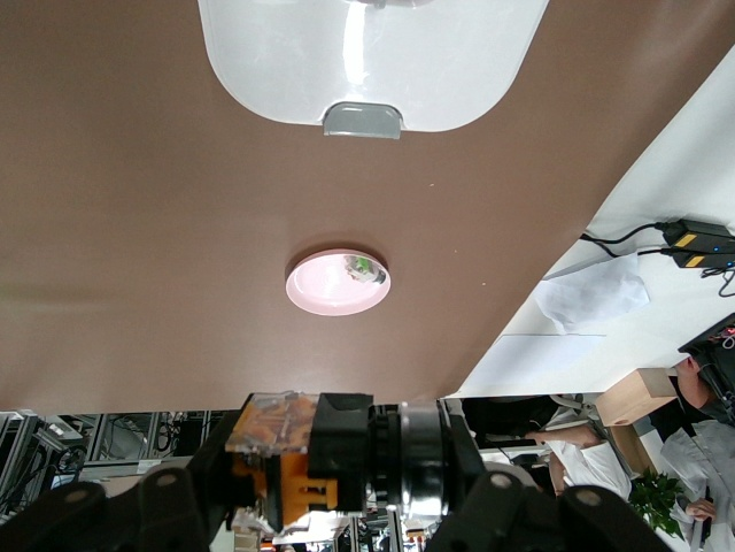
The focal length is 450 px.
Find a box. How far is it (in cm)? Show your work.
Pixel: (644, 390)
Edge pixels: (601, 415), (668, 377)
Size in the image = sqrt((668 - 601)^2 + (415 - 377)^2) = 77 px
Physical size: about 24.4 cm
Distance from the camera = focal length * physical size / size in the image = 450 * 24.4 / 77 = 142.6 cm
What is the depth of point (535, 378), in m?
1.317
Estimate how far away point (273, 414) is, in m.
0.140
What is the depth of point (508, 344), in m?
1.103
